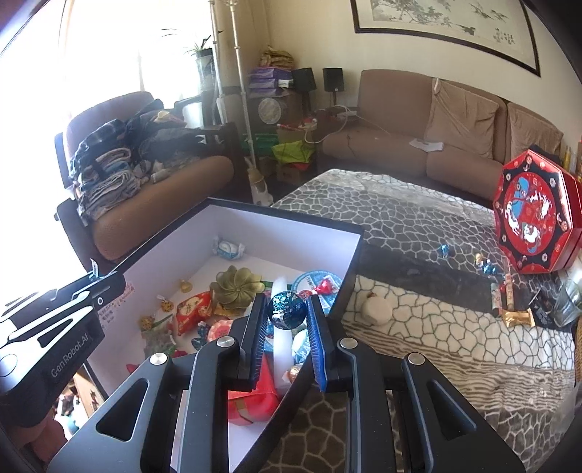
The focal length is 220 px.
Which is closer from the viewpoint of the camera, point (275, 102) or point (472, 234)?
point (472, 234)

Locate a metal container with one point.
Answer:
[567,302]

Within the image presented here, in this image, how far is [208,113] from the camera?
1070 mm

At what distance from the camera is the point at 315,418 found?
194mm

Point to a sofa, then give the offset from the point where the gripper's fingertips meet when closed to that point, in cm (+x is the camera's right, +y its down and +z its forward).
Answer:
(418, 146), offset (76.0, -58.1, 90.5)

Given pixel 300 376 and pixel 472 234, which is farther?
pixel 472 234

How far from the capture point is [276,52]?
1.478 metres

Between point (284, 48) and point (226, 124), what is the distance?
149.5 centimetres

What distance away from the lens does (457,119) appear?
3.197 ft

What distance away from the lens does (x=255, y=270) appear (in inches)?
15.57

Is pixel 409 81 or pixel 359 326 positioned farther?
pixel 409 81

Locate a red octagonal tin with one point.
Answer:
[535,215]

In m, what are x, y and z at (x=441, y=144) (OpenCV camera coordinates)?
(0.922, -0.572, 1.005)

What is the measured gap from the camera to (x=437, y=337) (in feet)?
0.816

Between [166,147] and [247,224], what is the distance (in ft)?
2.489

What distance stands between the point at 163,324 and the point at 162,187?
629 millimetres

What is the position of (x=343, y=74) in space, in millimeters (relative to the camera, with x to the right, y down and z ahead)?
(494, -1425, 1482)

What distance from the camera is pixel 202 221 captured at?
0.390 meters

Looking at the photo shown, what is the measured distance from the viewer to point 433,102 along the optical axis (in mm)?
1049

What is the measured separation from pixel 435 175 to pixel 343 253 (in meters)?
0.986
